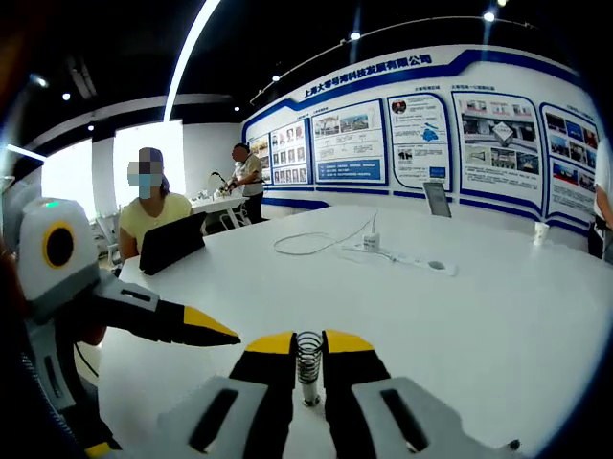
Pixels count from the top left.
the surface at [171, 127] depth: 325.9 cm.
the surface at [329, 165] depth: 274.2 cm.
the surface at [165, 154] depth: 333.2 cm.
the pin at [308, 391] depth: 12.2 cm.
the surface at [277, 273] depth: 39.1 cm.
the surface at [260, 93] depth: 318.2 cm.
